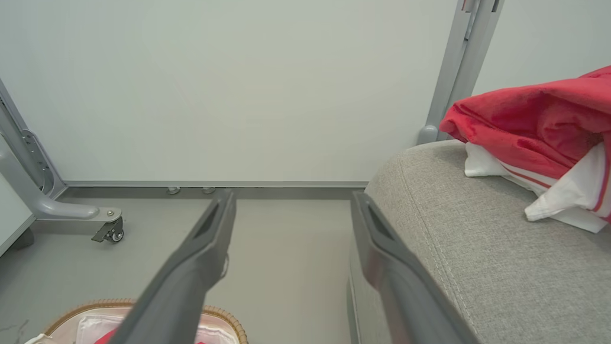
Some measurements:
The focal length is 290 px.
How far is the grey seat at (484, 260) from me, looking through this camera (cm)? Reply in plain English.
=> The camera sees the grey seat at (484, 260) at a depth of 25 cm.
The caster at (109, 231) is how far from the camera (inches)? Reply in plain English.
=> Along the camera's viewing axis, the caster at (109, 231) is 25 in out.
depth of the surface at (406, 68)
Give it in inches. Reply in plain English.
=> The camera is separated from the surface at (406, 68) by 24 in.
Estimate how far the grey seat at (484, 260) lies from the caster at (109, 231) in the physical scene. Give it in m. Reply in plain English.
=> The grey seat at (484, 260) lies at a distance from the caster at (109, 231) of about 0.73 m.
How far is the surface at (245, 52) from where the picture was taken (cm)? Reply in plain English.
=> In this image, the depth of the surface at (245, 52) is roughly 58 cm.
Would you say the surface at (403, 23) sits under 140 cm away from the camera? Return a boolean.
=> true
